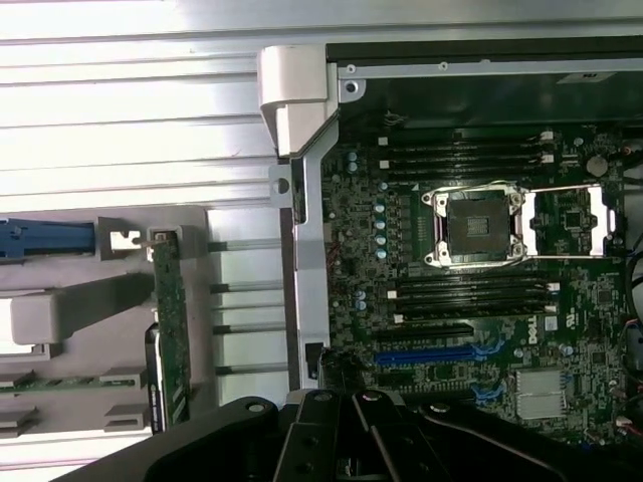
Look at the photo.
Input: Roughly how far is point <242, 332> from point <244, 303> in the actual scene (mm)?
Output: 28 millimeters
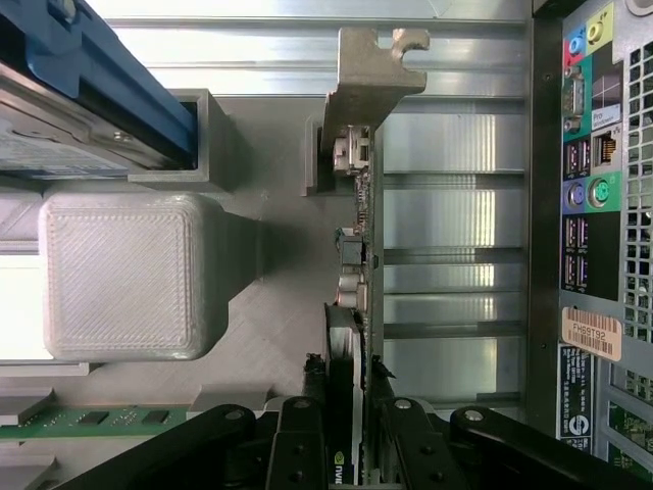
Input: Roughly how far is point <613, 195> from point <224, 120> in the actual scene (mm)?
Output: 172 millimeters
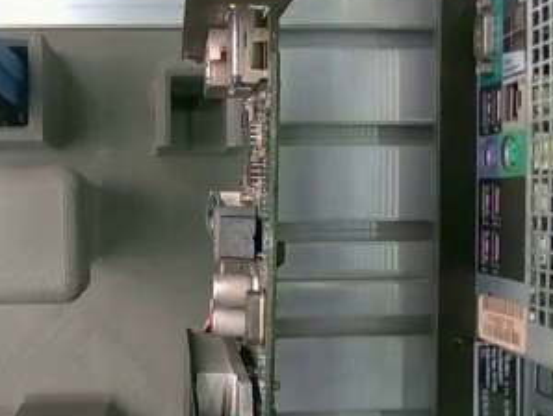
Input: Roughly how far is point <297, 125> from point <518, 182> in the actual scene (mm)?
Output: 89 millimeters
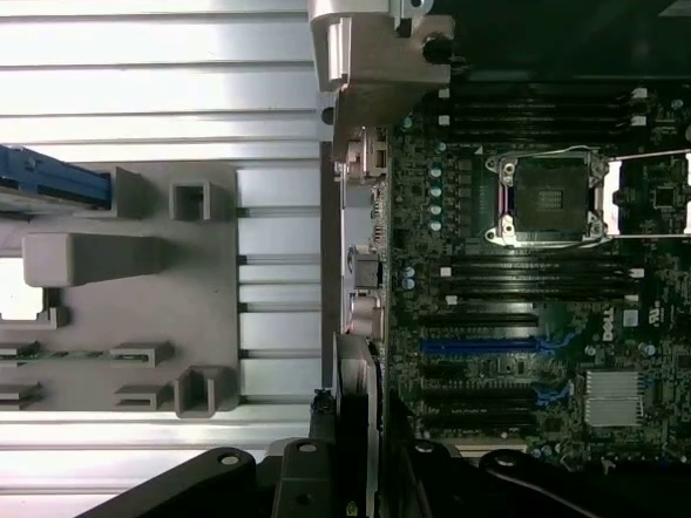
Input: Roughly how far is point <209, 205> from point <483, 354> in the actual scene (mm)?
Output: 243 millimeters
